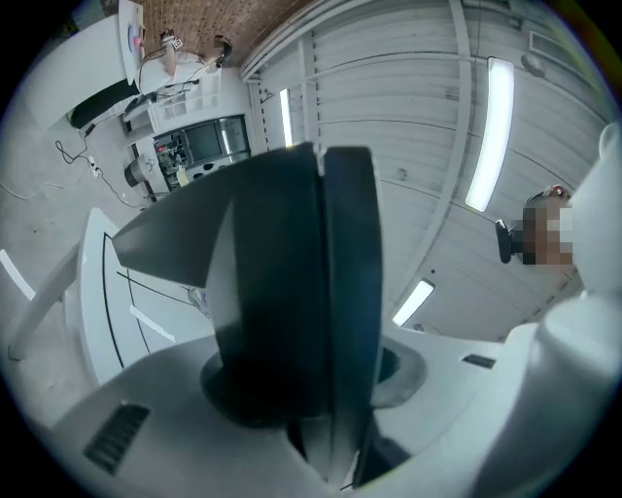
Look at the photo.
### Tell me the distance between the camera and the point at (x=315, y=262).
The point at (x=315, y=262) sits about 9.0 centimeters away.

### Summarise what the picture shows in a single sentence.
A fisheye view from a robot's wrist shows a large black gripper in front of a workspace with white furniture, cables on a grey floor, and a person with a blurred-out face at the right.

### Report the depth value at the point at (x=233, y=297).
9.1 centimeters or so.

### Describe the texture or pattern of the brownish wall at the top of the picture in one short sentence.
The wall has a brick pattern.

### What's the range from the camera to the point at (x=292, y=292)?
About 9.0 centimeters from the camera.

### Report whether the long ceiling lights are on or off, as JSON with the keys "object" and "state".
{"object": "ceiling lights", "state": "on"}

### Now determine: the point at (x=273, y=174) or the point at (x=197, y=131), which is farther from the camera?
It would be the point at (x=197, y=131).

